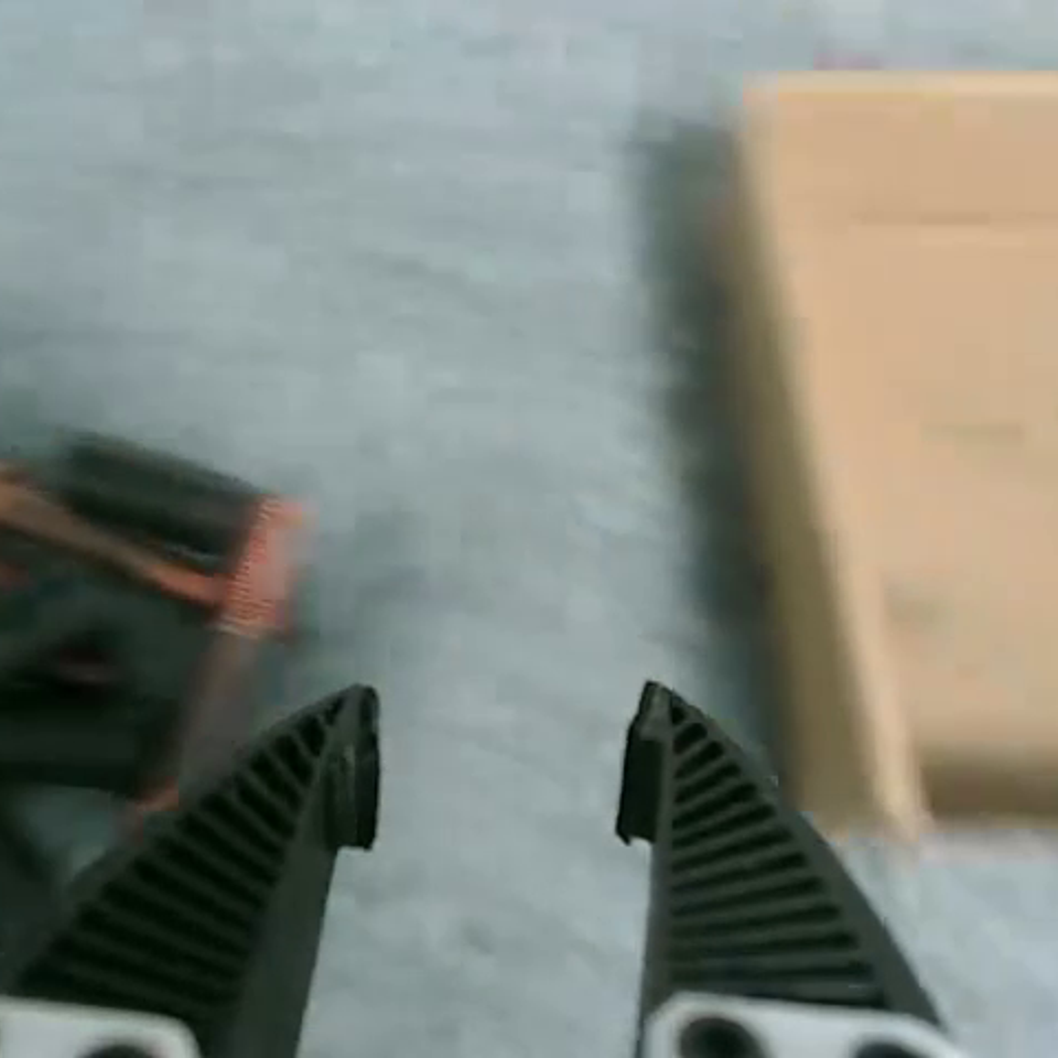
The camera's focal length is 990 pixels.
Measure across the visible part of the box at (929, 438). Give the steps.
Physical size ≈ 15.6 cm
Edge pixels: (929, 76), (929, 818)
Apparent size = 818 − 76 = 742 px
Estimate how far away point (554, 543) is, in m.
0.212
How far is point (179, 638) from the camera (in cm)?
20.3
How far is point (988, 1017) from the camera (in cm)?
18.3
